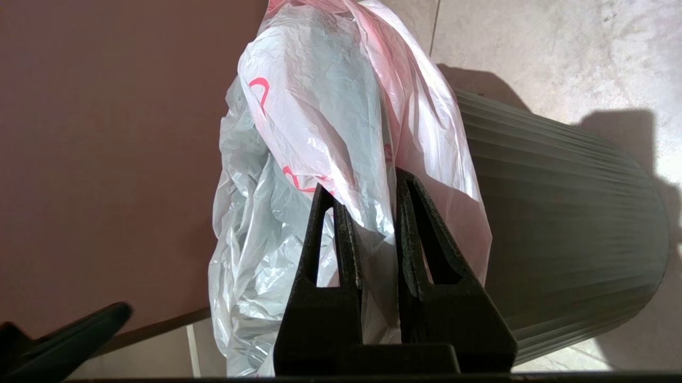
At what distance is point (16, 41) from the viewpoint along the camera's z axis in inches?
15.10

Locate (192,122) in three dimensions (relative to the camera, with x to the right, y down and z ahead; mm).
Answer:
(-241, -114, 549)

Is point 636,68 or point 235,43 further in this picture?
point 235,43

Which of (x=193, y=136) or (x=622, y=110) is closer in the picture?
(x=622, y=110)

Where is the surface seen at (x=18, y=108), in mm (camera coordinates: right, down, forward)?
(-379, -100, 396)

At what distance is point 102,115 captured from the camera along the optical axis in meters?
0.457

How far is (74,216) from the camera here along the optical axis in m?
0.459

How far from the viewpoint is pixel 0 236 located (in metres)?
0.409

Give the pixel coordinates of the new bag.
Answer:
[320, 132]

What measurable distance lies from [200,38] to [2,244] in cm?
37.9

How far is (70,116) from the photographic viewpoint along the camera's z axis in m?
0.433

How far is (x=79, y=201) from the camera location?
0.460 m

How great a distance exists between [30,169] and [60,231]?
0.088m

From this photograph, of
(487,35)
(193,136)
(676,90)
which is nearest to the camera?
(676,90)

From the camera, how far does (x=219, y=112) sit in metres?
0.579

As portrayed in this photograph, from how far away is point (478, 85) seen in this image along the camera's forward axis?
1.272 ft

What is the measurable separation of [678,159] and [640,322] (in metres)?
0.148

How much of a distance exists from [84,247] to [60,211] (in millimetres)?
60
